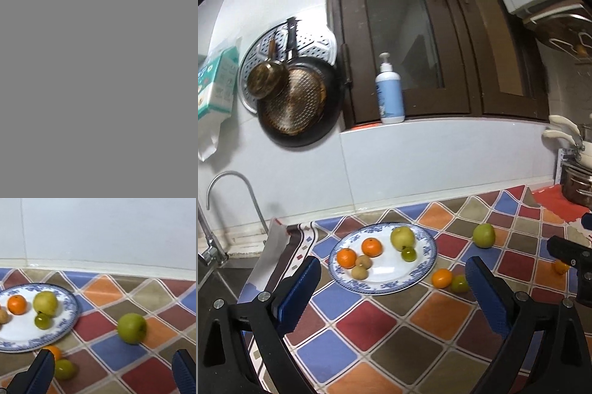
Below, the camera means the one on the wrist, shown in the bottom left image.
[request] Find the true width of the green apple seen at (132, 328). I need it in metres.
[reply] My estimate is 0.048 m.
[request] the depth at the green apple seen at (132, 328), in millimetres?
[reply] About 317 mm.
